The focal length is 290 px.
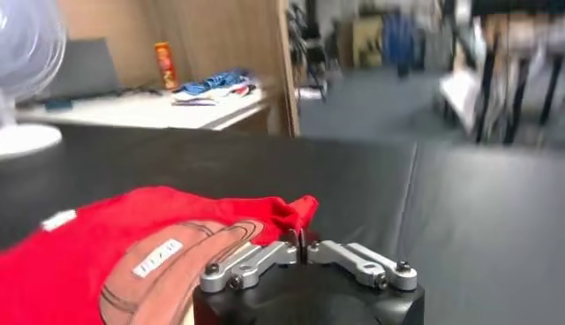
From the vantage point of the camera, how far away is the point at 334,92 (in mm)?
2970

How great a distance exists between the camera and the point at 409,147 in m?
0.326

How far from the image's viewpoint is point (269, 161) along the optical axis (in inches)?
16.07

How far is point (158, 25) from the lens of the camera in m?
1.362

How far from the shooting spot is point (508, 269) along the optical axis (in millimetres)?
181

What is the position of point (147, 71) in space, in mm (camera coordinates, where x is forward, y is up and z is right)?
(1490, 496, -705)

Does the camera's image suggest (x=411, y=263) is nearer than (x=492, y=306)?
No

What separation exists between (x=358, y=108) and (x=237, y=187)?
7.306ft

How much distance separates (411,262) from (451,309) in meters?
0.039

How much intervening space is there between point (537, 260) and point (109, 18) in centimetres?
169.4

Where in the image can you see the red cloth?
[97, 238]

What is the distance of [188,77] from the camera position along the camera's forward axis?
1486mm

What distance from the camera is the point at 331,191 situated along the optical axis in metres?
0.307

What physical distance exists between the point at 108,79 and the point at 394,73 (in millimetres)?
2456

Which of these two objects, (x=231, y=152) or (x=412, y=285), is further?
(x=231, y=152)

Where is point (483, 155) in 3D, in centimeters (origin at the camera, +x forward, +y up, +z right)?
(27.4, 1.1, 18.9)

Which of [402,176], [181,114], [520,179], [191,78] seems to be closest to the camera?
[520,179]

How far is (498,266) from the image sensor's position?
185mm
